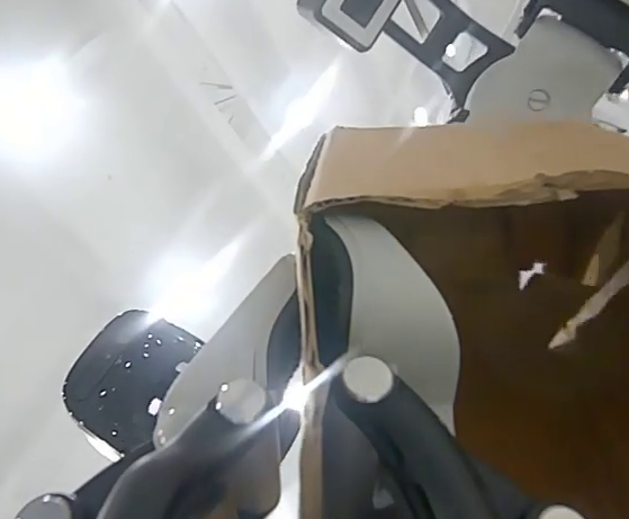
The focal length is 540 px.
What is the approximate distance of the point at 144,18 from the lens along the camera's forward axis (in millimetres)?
3980

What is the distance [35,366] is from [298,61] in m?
3.37

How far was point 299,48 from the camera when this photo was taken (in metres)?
4.90

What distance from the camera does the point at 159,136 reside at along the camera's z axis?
4059mm

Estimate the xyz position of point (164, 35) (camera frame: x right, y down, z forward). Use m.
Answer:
(-1.097, -1.736, 4.066)

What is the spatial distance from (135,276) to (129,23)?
189.3 centimetres

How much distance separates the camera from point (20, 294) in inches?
139.30

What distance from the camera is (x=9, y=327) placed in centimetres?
350.8

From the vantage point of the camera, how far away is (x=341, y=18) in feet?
0.81

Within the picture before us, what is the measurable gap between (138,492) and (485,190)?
81mm

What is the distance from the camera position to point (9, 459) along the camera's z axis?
3.53m

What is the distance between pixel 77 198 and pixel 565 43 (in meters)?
3.94

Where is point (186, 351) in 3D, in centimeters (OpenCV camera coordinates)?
(-14.0, 10.6, 62.5)

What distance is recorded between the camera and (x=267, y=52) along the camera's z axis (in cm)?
470.7

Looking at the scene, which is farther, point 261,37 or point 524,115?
point 261,37
